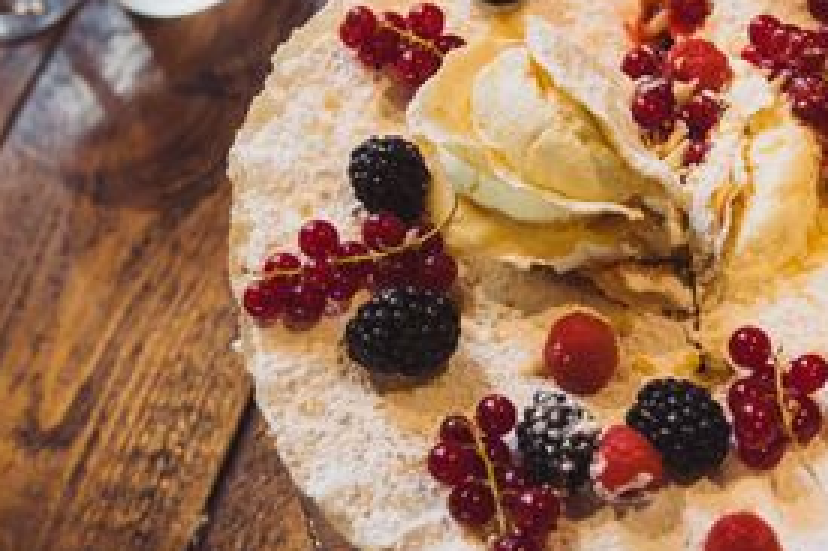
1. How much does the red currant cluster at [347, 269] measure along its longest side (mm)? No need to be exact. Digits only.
54
